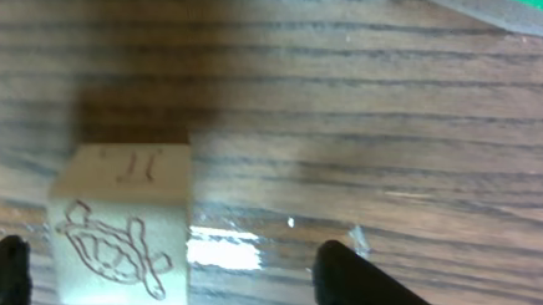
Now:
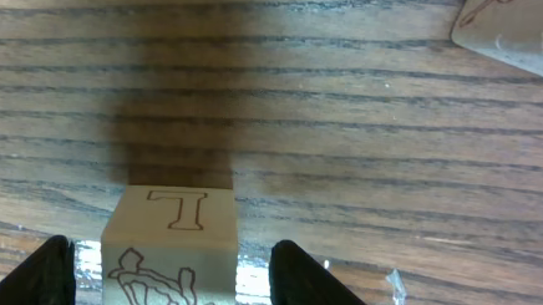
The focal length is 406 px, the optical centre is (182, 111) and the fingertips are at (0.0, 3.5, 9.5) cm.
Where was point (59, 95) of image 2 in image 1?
[13, 54]
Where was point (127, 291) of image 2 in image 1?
[77, 246]
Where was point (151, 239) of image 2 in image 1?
[99, 192]
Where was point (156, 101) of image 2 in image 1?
[114, 59]
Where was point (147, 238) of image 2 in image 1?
[95, 191]
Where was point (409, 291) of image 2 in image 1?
[371, 246]
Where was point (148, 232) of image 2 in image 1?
[97, 185]
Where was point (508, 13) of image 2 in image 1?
out of view
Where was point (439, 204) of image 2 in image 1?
[399, 159]
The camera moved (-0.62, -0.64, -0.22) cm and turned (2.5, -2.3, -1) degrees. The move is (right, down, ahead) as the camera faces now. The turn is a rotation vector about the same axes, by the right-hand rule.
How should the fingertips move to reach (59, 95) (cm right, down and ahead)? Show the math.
Match in image 1: (13, 54)
Lens distortion: small
Corrected for the turn = (13, 54) rotated by (-2.5, 2.3, 1) degrees = (33, 70)
Disparity in x = 33 - 59 = -26 px
Pixels from centre = 33 - 182 = -149 px
Depth = (focal length × move right - pixels from centre × move ahead) / disparity = (406 × (-0.62) - (-149) × (-0.22)) / (-26) = (-251.72 - 32.78) / (-26) = -284.5 / (-26) = 10.9 cm
Right of the camera = (x - centre x) × depth / focal length = (59 - 182) × 10.9 / 406 = -3.3 cm
Down from the camera = (y - centre y) × depth / focal length = (95 - 111) × 10.9 / 406 = -0.4 cm
From the fingertips = (right, down, depth) - fingertips = (-3.3, -0.4, 10.9) - (0.0, 3.5, 9.5) = (-3.3, -3.9, 1.4) cm
If I closed now, would that point be between the fingertips? no
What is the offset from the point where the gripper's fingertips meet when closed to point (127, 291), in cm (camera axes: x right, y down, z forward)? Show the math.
Match in image 1: (77, 246)
Lens distortion: small
Corrected for the turn = (77, 246) rotated by (-2.5, 2.3, 1) degrees = (90, 263)
Disparity in x = 90 - 127 = -37 px
Pixels from centre = 90 - 182 = -92 px
Depth = (focal length × move right - pixels from centre × move ahead) / disparity = (406 × (-0.62) - (-92) × (-0.22)) / (-37) = (-251.72 - 20.24) / (-37) = -271.96 / (-37) = 7.4 cm
Right of the camera = (x - centre x) × depth / focal length = (127 - 182) × 7.4 / 406 = -1.0 cm
Down from the camera = (y - centre y) × depth / focal length = (291 - 111) × 7.4 / 406 = 3.3 cm
From the fingertips = (right, down, depth) - fingertips = (-1.0, 3.3, 7.4) - (0.0, 3.5, 9.5) = (-1.0, -0.2, -2.1) cm
If I closed now, would that point be between the fingertips? maybe
